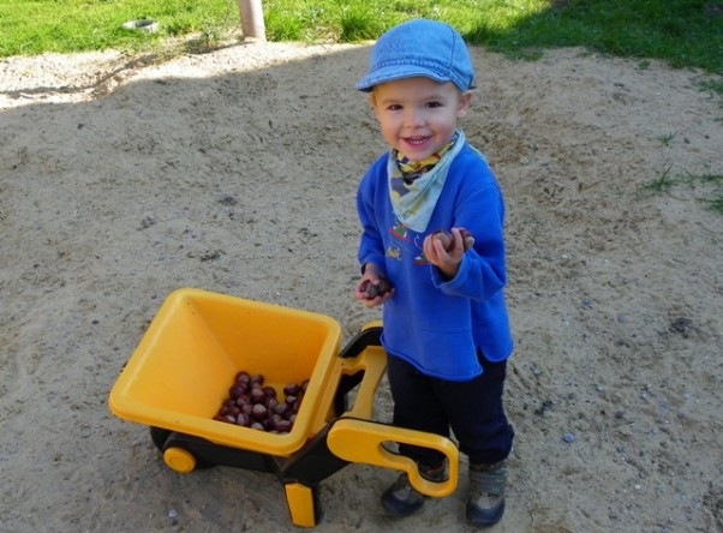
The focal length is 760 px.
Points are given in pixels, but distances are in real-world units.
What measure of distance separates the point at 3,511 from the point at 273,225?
62.5 inches

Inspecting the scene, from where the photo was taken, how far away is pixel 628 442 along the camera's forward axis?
86.7 inches

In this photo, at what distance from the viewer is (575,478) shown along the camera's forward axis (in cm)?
211

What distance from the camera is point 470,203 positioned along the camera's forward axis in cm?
147

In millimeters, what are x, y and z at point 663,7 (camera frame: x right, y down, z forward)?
(2013, -1725, 5055)

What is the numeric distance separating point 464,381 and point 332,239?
60.5 inches

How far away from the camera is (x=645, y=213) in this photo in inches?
120

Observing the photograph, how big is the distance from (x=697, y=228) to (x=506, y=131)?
1.16 metres

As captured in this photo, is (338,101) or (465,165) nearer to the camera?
(465,165)

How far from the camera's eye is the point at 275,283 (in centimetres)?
291

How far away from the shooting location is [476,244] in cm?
146

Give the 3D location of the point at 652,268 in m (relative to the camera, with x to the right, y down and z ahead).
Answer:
(1.08, 0.01, 2.80)

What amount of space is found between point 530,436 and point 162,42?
371 centimetres

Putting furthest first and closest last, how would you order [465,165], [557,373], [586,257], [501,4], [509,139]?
1. [501,4]
2. [509,139]
3. [586,257]
4. [557,373]
5. [465,165]

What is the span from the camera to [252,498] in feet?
6.89

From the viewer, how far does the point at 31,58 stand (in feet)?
15.8

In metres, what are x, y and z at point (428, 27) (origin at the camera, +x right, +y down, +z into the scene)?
(0.13, -0.46, 1.45)

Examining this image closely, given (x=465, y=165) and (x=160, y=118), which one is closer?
(x=465, y=165)

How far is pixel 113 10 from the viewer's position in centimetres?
559

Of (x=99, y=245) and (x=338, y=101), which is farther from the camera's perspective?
(x=338, y=101)

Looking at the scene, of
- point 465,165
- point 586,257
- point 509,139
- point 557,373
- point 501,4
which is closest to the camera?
point 465,165

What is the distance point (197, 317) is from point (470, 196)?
3.46 feet

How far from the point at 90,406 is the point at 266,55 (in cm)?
275
